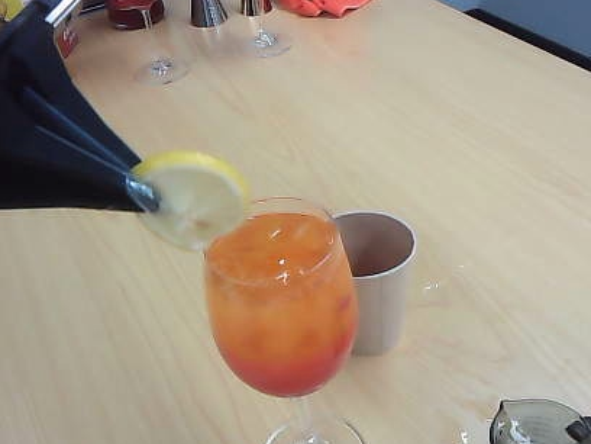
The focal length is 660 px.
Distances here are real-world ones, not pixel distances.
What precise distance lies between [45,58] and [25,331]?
1.151 ft

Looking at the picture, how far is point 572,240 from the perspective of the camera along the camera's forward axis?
1.883 ft

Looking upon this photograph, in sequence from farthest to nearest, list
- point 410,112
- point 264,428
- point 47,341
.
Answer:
1. point 410,112
2. point 47,341
3. point 264,428

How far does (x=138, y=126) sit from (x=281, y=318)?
0.579m

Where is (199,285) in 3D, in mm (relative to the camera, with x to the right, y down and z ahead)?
(-86, 56, 588)

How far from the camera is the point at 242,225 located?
1.086ft

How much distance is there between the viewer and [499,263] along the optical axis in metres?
0.564

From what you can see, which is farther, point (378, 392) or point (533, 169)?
point (533, 169)

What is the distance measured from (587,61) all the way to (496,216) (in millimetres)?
1826

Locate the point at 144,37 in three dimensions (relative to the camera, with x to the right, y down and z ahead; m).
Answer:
(-0.232, -0.284, 1.042)

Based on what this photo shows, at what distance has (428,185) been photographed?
662 mm

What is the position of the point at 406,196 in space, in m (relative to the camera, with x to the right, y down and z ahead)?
(0.110, -0.025, 0.651)

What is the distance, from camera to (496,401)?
456 mm

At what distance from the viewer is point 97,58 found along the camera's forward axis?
996mm

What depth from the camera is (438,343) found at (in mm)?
503

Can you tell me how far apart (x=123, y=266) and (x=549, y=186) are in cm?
41.5

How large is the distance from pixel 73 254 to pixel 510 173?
43.8 cm

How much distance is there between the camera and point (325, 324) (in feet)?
1.005

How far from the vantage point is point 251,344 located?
309 millimetres

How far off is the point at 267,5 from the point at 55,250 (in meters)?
0.590

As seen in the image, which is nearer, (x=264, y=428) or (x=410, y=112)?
(x=264, y=428)

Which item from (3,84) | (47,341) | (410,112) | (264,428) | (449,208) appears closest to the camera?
(3,84)

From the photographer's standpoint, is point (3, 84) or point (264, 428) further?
point (264, 428)
